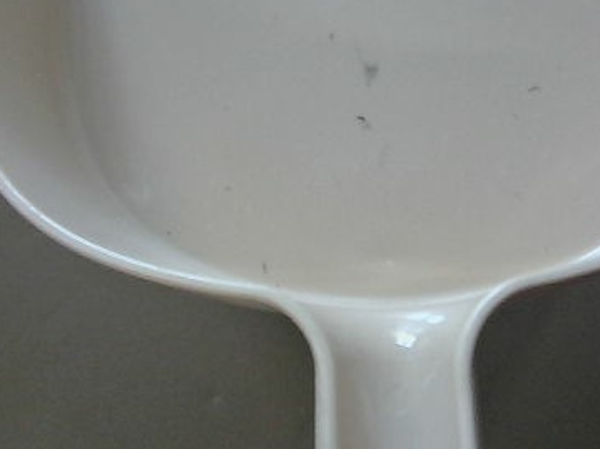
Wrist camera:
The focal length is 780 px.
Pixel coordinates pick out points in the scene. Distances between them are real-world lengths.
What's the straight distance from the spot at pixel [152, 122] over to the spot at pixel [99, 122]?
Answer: ~0.7 inches.
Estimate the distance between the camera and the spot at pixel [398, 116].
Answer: ~9.8 inches.
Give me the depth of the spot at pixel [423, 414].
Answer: ~7.0 inches.
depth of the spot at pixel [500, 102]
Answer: ~9.8 inches.
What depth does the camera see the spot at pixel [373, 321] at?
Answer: ~7.5 inches.
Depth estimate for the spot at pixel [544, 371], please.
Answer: ~11.0 inches.
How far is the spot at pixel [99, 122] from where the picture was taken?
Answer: ~10.6 inches.
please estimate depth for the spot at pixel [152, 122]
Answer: ~10.5 inches.
